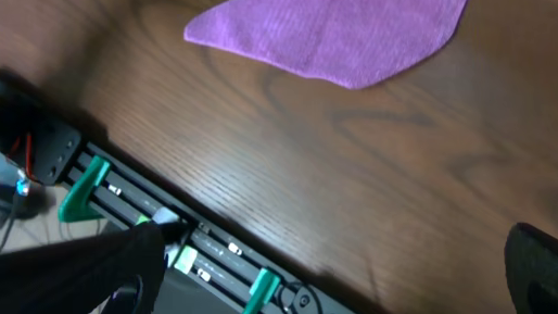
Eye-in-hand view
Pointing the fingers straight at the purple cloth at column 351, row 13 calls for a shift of 0.9in right and 0.6in up.
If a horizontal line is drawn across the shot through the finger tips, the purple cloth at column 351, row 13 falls above it.
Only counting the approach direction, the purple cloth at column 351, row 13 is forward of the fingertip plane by 13.9in.
